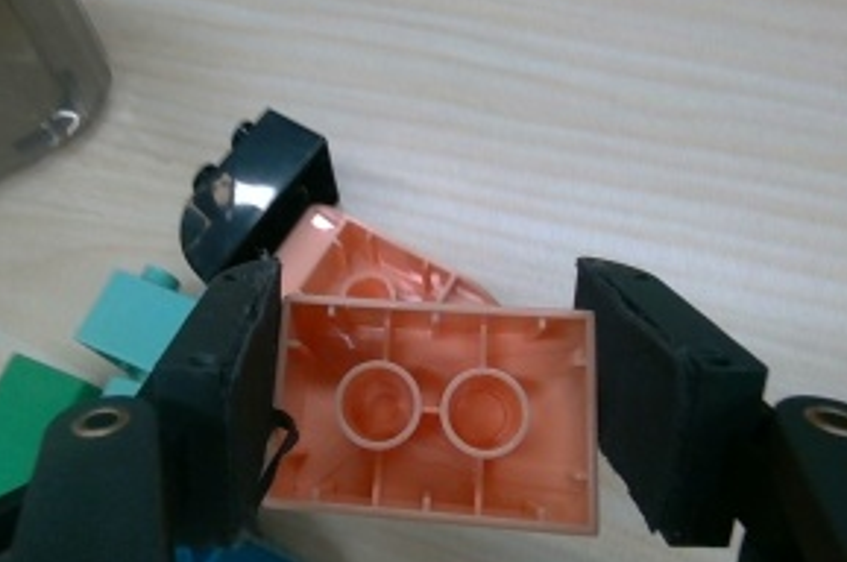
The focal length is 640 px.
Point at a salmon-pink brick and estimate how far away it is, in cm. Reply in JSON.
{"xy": [435, 420], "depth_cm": 8.8}
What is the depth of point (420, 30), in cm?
21.7
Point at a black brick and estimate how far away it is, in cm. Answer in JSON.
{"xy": [259, 188], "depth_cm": 15.7}
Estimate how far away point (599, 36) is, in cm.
21.1
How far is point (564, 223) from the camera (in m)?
0.183
